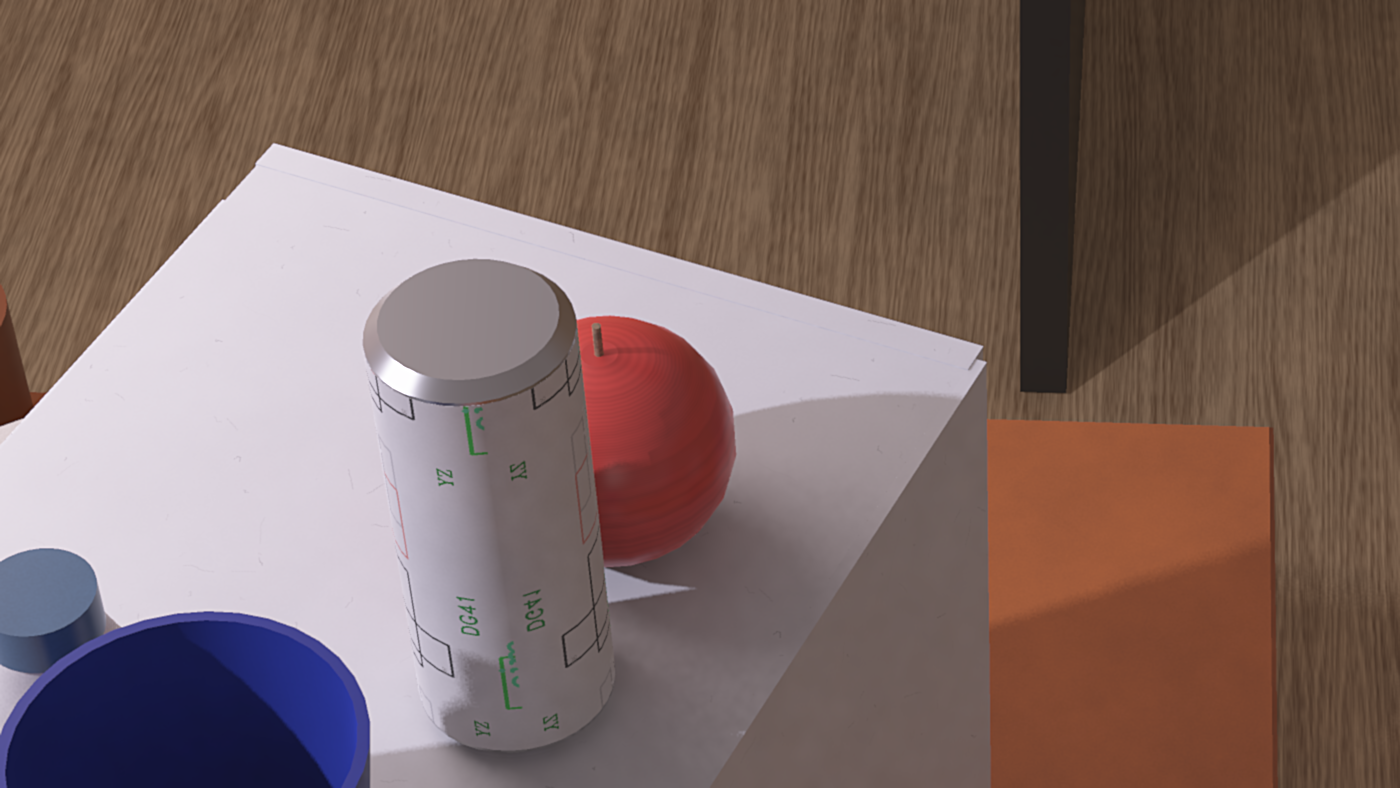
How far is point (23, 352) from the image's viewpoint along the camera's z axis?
111.65 inches

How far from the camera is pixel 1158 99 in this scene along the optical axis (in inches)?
117.37

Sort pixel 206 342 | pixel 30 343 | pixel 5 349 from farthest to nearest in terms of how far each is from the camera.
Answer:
pixel 30 343
pixel 5 349
pixel 206 342

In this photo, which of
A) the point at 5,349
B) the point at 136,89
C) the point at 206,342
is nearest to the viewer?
the point at 206,342

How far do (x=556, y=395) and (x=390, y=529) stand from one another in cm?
15.7

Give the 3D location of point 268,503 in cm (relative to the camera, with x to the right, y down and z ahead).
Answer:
(-12.4, 3.1, 105.6)

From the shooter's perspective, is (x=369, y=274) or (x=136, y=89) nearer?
(x=369, y=274)

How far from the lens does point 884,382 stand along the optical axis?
1.08 m

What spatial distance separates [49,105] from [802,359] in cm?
206.9

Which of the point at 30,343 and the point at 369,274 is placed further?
the point at 30,343

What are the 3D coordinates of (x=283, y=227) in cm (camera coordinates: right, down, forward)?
(-13.0, -5.2, 114.7)

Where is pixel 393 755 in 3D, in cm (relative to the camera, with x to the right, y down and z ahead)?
(-8.2, 9.6, 98.2)

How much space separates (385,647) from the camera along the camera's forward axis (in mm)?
1012

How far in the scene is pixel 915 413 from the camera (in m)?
1.07

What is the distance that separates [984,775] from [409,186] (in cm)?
26.7

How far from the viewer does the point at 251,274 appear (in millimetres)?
1131

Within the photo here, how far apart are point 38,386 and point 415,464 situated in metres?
1.95

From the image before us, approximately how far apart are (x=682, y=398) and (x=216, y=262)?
20.7 cm

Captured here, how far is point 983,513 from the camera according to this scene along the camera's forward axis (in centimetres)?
112.0

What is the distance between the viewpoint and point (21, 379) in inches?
60.12

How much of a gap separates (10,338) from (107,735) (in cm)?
65.4

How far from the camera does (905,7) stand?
3.09 meters
